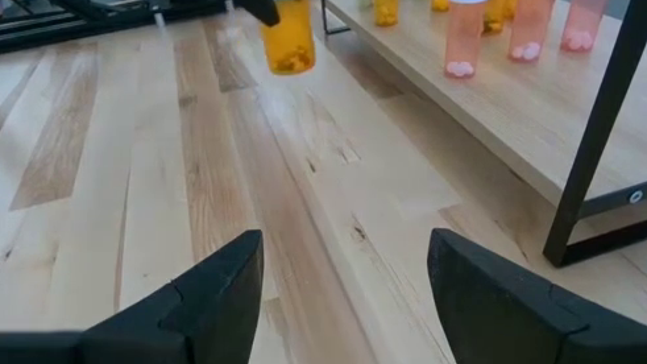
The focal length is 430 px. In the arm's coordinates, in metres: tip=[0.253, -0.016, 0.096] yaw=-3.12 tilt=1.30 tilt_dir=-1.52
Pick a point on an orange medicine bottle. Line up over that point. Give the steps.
Orange medicine bottle: at (289, 32)
Going straight down, the gripper lands: below the picture
Offset right in the picture ≈ -0.030 m
Offset up in the picture ≈ 0.263 m
Picture right, in the arm's axes = (cos(yaw), sin(yaw)) = (cos(-3.12), sin(-3.12)) = (-1.000, -0.022)
Picture up, in the arm's axes = (-sin(yaw), cos(yaw)) = (0.022, -1.000)
Move = offset right · picture right + offset up · picture up = -0.030 · (-1.000, -0.022) + 0.263 · (0.022, -1.000) = (0.036, -0.262) m
Target = tip + move = (0.253, -0.016) + (0.036, -0.262) = (0.289, -0.278) m
Length of the move = √(0.036² + (-0.262)²) = 0.264 m
Lined up already (within 0.02 m)? 0.264 ≥ 0.02, so no
